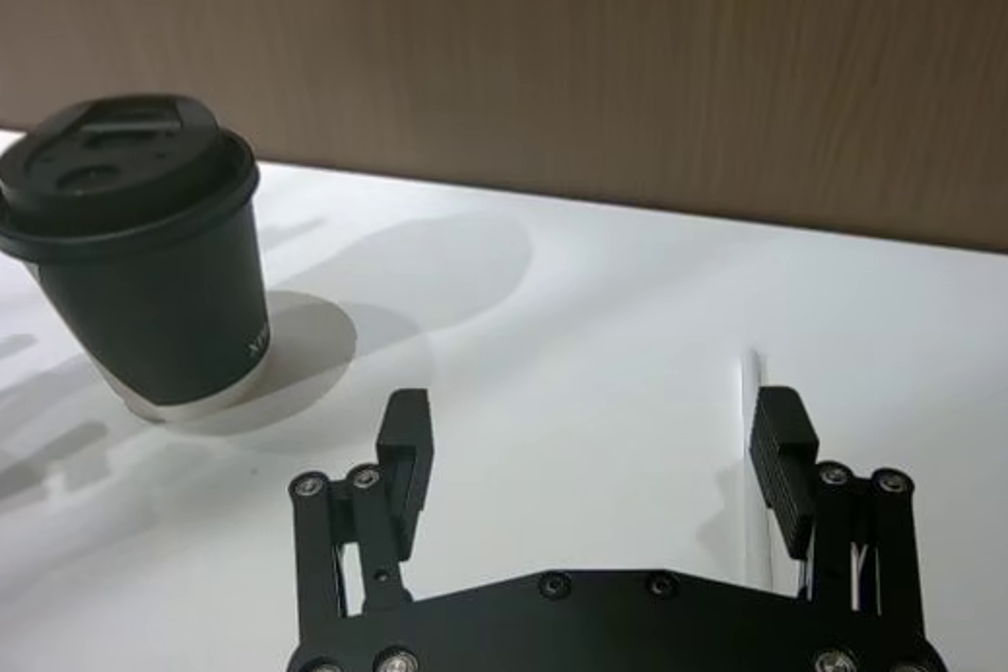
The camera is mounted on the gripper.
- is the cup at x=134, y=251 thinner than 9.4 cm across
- no
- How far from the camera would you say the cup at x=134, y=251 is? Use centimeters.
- 24.2 cm
